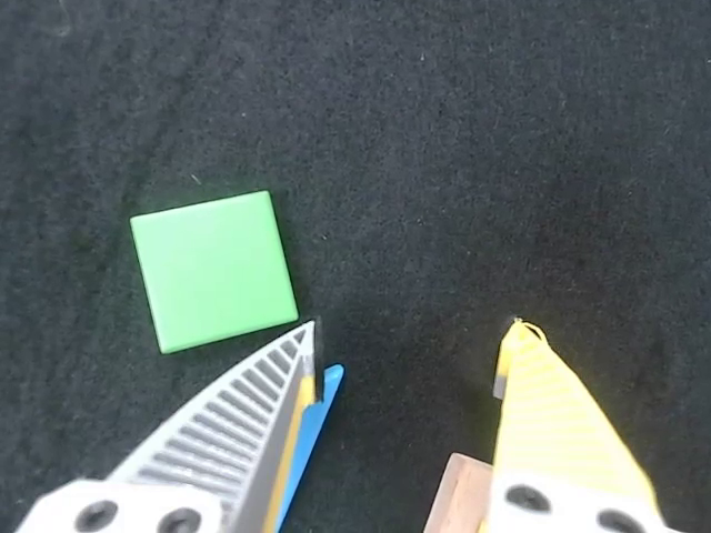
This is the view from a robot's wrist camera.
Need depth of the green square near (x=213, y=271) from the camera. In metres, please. 0.125
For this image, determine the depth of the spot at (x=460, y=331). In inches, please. 5.7
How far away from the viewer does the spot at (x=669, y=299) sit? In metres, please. 0.158
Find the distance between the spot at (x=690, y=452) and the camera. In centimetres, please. 15.6
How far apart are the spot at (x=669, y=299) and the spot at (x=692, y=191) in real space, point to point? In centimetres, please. 3.6
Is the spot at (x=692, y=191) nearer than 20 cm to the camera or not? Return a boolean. True
